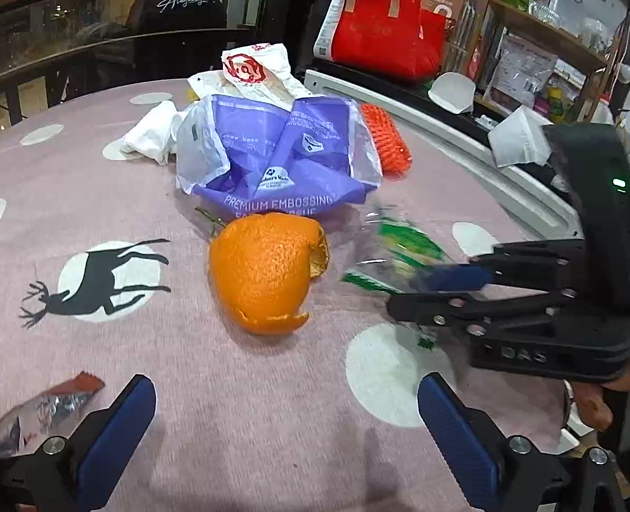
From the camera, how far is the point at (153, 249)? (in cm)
~19.6 cm
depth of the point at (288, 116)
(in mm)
~216 mm
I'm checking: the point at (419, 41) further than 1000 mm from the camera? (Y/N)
N
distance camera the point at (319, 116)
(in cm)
~22.1 cm
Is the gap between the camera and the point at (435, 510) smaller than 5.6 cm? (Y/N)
N
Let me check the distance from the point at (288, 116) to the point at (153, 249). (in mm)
~131 mm
